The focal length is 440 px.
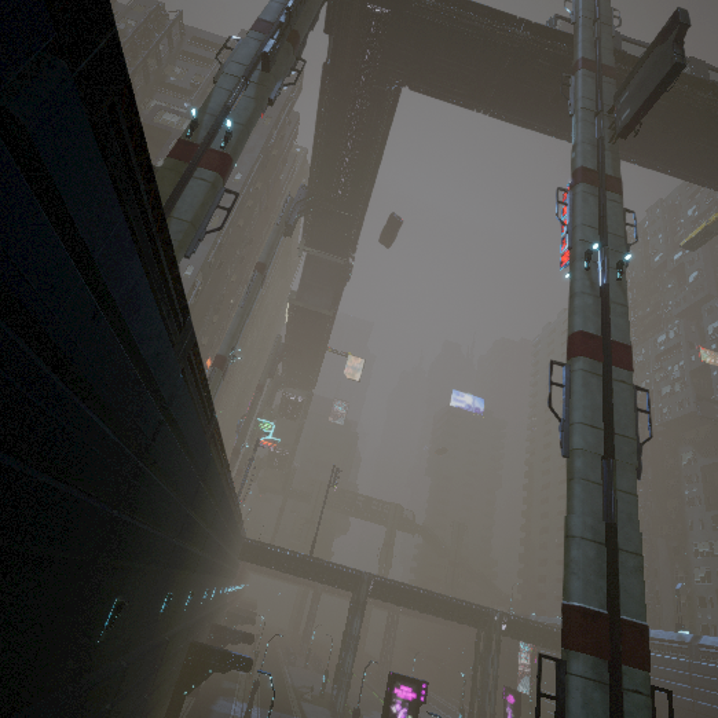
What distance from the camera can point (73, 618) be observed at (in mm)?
7151

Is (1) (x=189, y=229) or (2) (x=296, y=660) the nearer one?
(1) (x=189, y=229)

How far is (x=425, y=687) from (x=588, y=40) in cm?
3772

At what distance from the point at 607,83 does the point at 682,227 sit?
67.2 m

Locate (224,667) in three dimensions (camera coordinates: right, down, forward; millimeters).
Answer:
(-7379, 16926, 22936)

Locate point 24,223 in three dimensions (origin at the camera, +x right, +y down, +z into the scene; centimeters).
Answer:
(-273, -110, 350)

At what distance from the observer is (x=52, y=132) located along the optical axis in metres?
3.56

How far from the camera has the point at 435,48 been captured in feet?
97.6

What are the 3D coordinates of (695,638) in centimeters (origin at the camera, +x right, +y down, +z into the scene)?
(2896, 2430, 3850)

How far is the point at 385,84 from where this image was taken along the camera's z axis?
3221cm

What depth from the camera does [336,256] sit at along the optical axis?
1952 inches

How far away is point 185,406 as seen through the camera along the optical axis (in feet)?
30.9

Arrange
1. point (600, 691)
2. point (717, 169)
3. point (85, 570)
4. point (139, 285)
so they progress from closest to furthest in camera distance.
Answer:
point (139, 285)
point (85, 570)
point (600, 691)
point (717, 169)

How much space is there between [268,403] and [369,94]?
4711 centimetres

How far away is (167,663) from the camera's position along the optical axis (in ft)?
56.6

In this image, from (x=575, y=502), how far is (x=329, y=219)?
36777mm

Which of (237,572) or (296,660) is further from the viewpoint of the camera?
(296,660)

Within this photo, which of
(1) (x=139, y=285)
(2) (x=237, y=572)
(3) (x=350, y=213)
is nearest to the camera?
(1) (x=139, y=285)

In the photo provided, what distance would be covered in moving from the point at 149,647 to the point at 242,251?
4204cm

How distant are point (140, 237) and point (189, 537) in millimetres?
11217

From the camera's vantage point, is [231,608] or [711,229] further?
[231,608]

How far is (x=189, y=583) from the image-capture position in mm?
18242

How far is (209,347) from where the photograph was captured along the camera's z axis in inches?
1853
